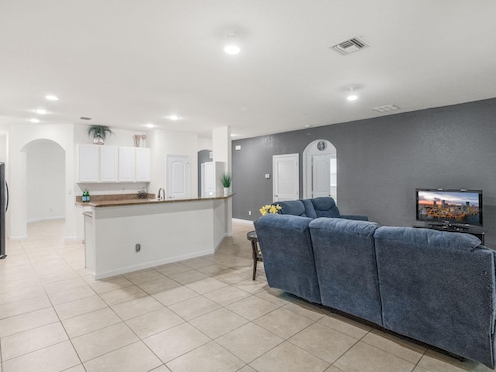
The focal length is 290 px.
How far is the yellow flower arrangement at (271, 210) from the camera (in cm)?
398.6
